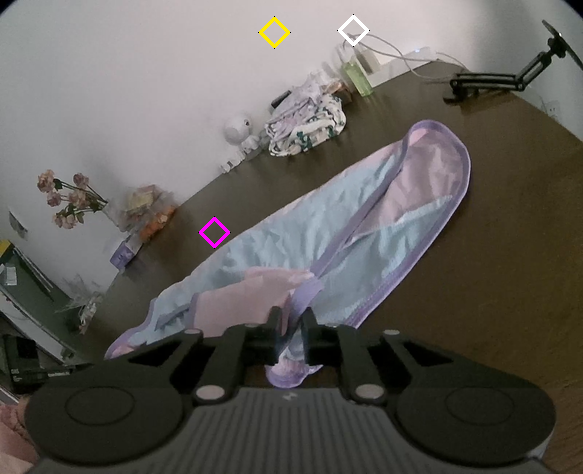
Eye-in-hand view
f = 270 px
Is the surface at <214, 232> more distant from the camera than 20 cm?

yes

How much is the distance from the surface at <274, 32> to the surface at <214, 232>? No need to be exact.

52 cm

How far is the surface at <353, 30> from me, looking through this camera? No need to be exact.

49 cm

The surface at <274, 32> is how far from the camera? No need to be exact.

53 cm

